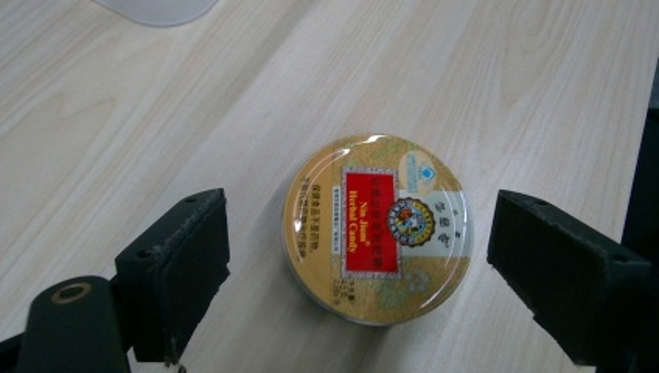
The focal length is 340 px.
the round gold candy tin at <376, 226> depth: 12.2 cm
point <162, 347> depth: 6.5 cm
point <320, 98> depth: 16.6 cm
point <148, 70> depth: 16.4 cm
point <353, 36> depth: 18.1 cm
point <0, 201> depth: 13.8 cm
